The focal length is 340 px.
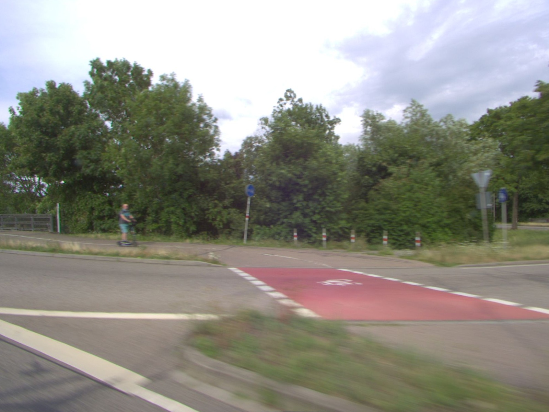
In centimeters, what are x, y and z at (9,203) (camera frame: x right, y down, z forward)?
(-1994, -14, 2621)

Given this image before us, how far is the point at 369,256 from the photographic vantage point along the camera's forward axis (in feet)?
41.7

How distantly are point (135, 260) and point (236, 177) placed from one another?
10938mm

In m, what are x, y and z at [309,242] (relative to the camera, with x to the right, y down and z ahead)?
(1.79, 1.79, 16.88)

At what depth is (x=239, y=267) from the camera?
35.1 ft

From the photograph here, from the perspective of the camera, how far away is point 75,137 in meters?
17.5

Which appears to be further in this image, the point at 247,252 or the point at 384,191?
the point at 384,191

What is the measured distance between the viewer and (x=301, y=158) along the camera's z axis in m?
16.8

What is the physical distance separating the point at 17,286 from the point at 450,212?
19327mm

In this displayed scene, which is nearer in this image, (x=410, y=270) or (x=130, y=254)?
(x=410, y=270)

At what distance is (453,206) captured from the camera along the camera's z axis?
18.8m

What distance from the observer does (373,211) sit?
17.1 meters

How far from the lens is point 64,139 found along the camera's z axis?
1735 centimetres

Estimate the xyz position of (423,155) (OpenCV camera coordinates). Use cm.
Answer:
(858, -280, 1911)

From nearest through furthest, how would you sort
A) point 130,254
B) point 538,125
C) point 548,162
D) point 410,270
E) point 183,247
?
point 410,270 < point 130,254 < point 183,247 < point 548,162 < point 538,125

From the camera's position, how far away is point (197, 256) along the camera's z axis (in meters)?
11.9

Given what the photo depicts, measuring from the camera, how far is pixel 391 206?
16802 mm

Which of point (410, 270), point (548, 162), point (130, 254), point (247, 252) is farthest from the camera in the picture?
point (548, 162)

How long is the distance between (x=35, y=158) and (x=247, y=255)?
45.9 feet

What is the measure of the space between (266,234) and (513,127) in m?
15.2

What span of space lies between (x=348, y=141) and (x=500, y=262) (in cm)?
1678

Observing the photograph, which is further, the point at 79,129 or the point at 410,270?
the point at 79,129

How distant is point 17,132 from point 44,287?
61.3 feet
